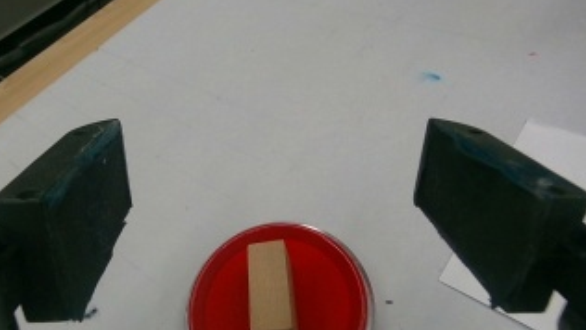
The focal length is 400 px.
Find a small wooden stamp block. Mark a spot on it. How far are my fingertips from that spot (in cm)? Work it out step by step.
Where the fingertips would meet: pixel (270, 153), depth ~ 10.8 cm
Small wooden stamp block: pixel (271, 293), depth ~ 14.7 cm
Forward = object depth - fingertip depth = 14.7 - 10.8 = 3.9 cm
Right of the fingertips ~ 0.2 cm
Down from the fingertips ~ 5.0 cm
Straight-line distance = sqrt(forward**2 + right**2 + down**2) = sqrt(3.9**2 + 0.2**2 + 5.0**2) = 6.3 cm
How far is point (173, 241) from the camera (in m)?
0.21
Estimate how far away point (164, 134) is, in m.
0.27
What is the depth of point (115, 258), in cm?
21.5
